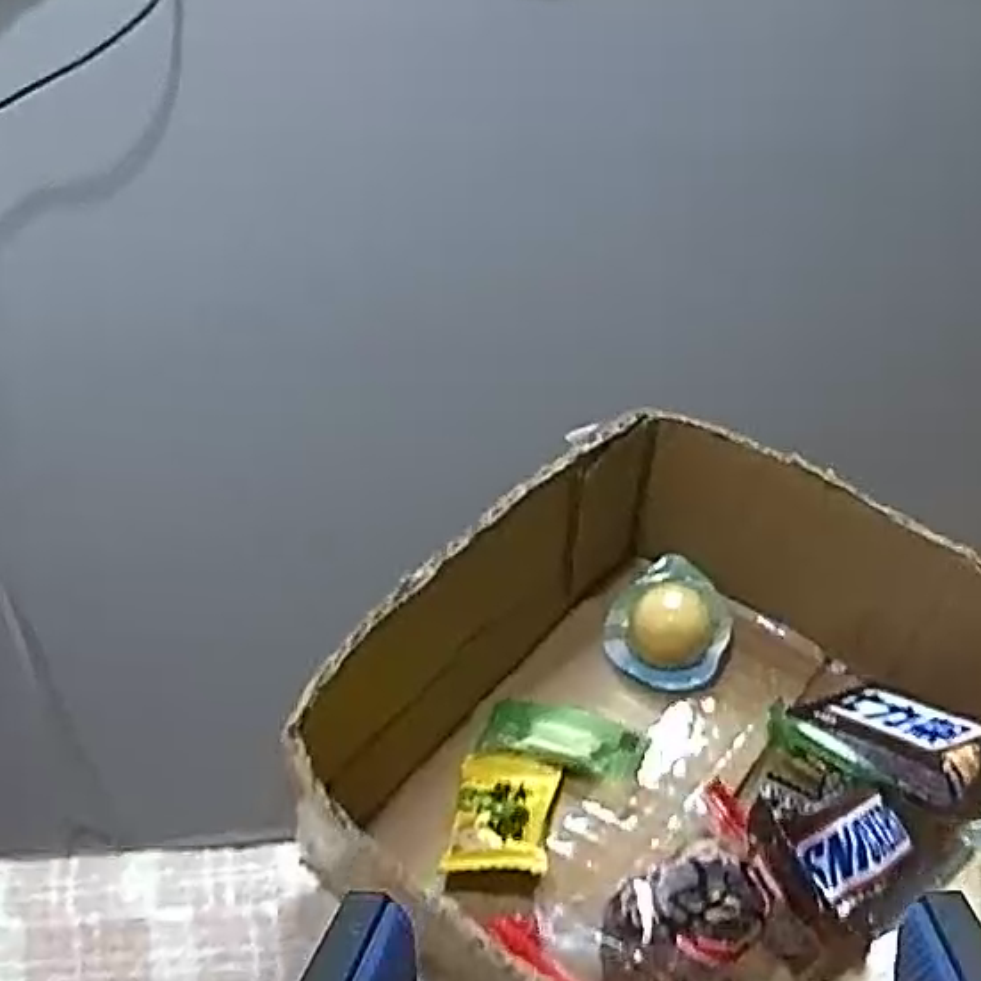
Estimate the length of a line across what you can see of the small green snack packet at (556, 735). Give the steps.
Real size ~ 4.5 cm
Endpoints: (490, 719), (642, 757)
Apparent size = sqrt((642 - 490)**2 + (757 - 719)**2) = 157 px
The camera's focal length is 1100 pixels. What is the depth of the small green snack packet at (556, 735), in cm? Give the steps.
Distance from the camera = focal length * real size / apparent size = 1100 * 4.5 / 157 = 31.5 cm
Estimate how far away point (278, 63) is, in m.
0.466
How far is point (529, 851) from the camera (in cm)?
27.3
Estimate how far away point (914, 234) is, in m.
0.649
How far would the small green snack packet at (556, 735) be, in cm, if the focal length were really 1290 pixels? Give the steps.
Distance from the camera = focal length * real size / apparent size = 1290 * 4.5 / 157 = 37.0 cm
